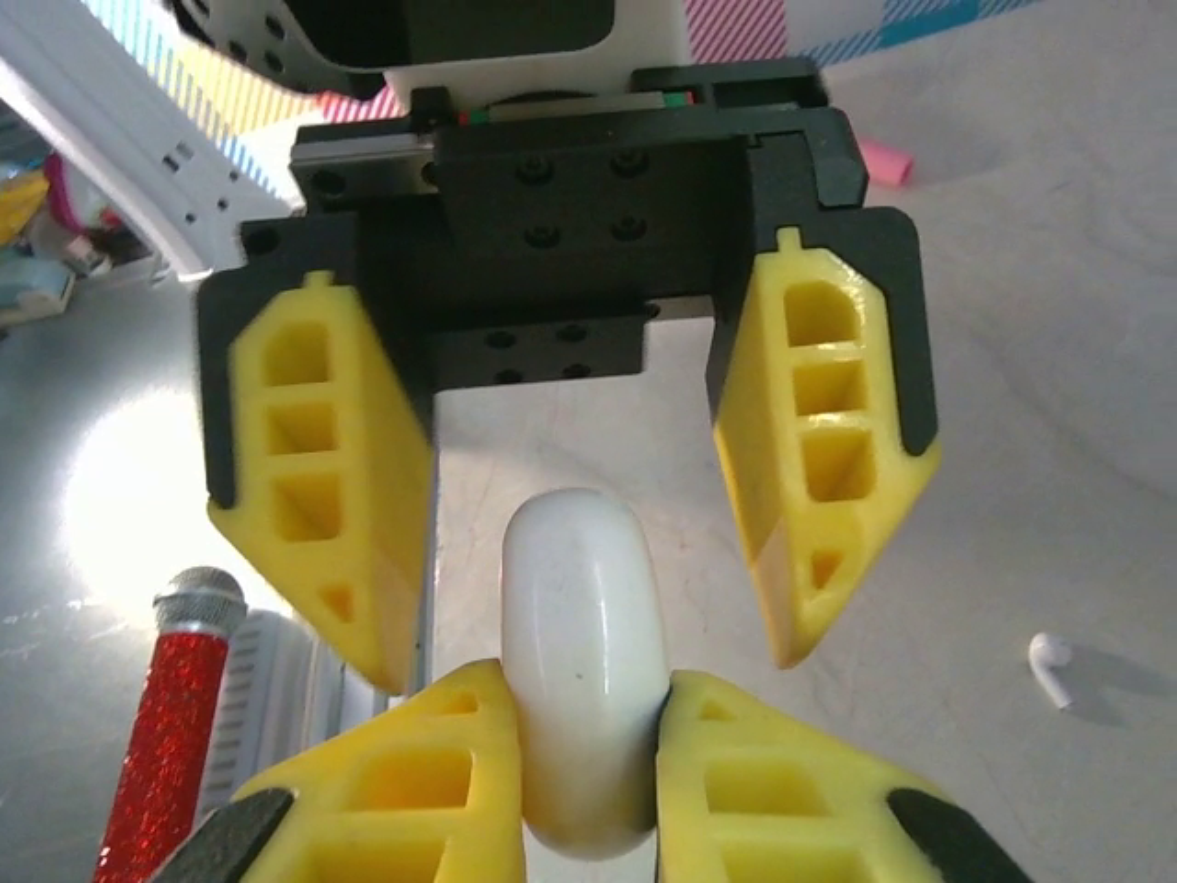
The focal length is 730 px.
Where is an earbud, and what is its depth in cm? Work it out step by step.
Pixel: (1049, 672)
Edges: (1049, 633), (1049, 698)
Size in the image = 698 − 633 = 65 px
Physical size ≈ 2.8 cm
Depth = focal length × physical size / size in the image = 730 × 2.8 / 65 = 31.4 cm
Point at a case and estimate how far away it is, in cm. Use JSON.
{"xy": [576, 624], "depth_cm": 8.1}
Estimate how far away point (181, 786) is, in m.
0.374
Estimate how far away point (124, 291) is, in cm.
72.9
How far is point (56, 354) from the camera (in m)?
0.699
